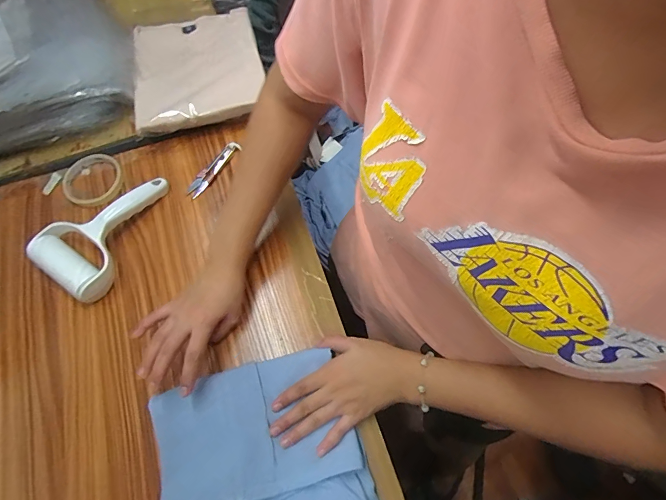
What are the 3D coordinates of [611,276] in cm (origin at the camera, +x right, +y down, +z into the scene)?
(12.6, 1.2, 17.0)

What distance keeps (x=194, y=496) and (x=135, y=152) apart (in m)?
0.492

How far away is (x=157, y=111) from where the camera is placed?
567 millimetres

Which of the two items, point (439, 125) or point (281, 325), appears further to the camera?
point (281, 325)

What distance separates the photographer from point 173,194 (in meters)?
0.553

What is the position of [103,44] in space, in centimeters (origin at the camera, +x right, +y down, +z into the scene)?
(-36.0, -32.2, 58.8)

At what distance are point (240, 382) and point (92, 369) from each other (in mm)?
191

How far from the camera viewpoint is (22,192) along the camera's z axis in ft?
1.880

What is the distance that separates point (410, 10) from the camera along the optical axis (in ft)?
0.663

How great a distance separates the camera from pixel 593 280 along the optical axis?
6.96 inches

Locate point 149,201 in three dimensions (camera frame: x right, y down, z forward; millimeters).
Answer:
(-262, -70, 535)

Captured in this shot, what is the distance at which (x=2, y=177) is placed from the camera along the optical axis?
0.571m

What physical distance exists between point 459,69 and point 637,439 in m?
0.291

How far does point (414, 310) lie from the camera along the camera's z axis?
0.368 meters

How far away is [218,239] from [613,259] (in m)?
0.390

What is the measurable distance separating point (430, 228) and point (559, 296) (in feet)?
0.269

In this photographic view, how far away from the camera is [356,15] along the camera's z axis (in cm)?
24.8

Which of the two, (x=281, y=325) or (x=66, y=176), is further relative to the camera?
(x=66, y=176)

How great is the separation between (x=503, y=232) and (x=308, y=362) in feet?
0.962

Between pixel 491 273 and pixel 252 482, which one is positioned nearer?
pixel 491 273

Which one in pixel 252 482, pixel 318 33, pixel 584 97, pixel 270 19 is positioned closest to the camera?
pixel 584 97

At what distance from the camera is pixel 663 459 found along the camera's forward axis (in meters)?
0.264

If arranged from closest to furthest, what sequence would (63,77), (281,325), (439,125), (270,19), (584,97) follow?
(584,97) → (439,125) → (281,325) → (63,77) → (270,19)
